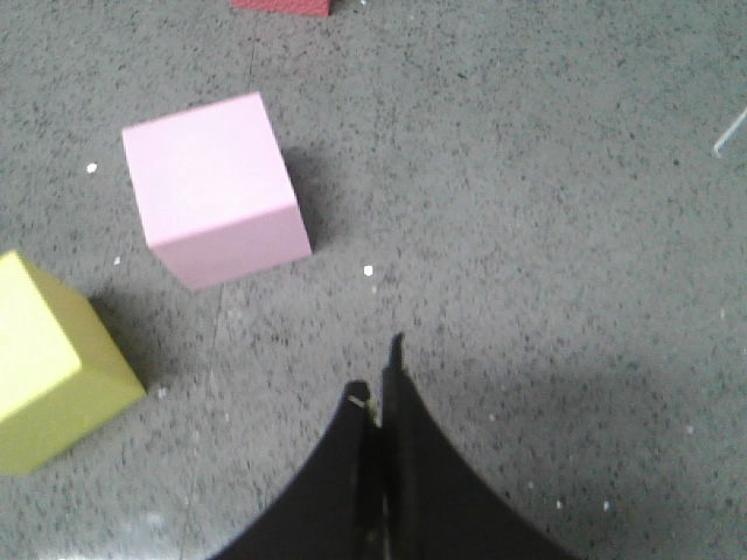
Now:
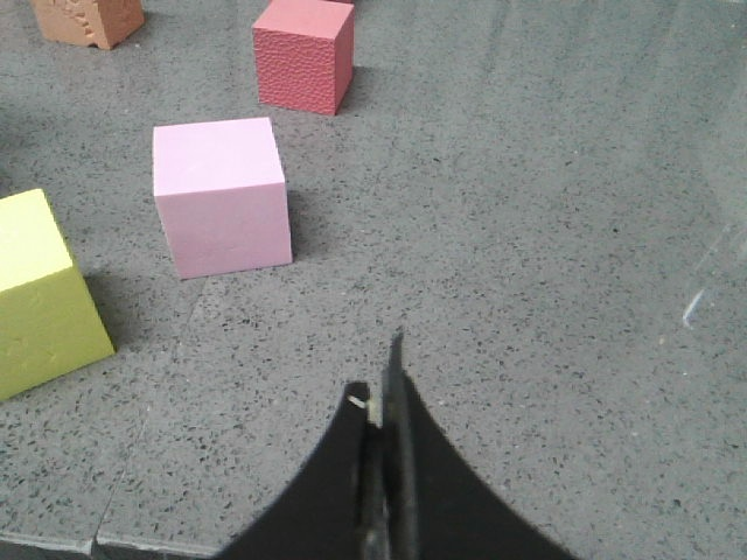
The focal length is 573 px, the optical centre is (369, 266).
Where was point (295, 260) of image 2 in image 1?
[315, 251]
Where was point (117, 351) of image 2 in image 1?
[148, 391]
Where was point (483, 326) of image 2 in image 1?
[530, 315]
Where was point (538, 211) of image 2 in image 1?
[586, 144]
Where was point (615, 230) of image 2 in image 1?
[676, 162]
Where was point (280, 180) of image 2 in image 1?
[290, 198]
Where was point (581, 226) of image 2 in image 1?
[637, 162]
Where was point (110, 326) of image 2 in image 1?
[133, 360]
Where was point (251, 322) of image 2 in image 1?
[281, 339]
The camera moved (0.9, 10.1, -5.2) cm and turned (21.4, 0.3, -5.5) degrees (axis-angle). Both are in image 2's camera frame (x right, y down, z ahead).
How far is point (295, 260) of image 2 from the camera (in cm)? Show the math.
Match in image 1: (315, 251)
Lens distortion: small
Corrected for the turn = (315, 251) rotated by (-21.4, -0.3, 5.5) degrees = (300, 467)
Disparity in y = 467 - 260 = 207 px
Pixels from centre = 467 - 266 = 201 px
Depth = (focal length × move down - pixels from centre × move ahead) / disparity = (573 × 10.1 - 201 × (-5.2)) / 207 = (5787.3 - (-1045.2)) / 207 = 6832.5 / 207 = 33.0 cm
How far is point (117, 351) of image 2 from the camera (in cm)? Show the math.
Match in image 1: (148, 391)
Lens distortion: small
Corrected for the turn = (148, 391) rotated by (-21.4, -0.3, 5.5) degrees = (83, 620)
Disparity in y = 620 - 351 = 269 px
Pixels from centre = 620 - 266 = 354 px
Depth = (focal length × move down - pixels from centre × move ahead) / disparity = (573 × 10.1 - 354 × (-5.2)) / 269 = (5787.3 - (-1840.8)) / 269 = 7628.1 / 269 = 28.4 cm
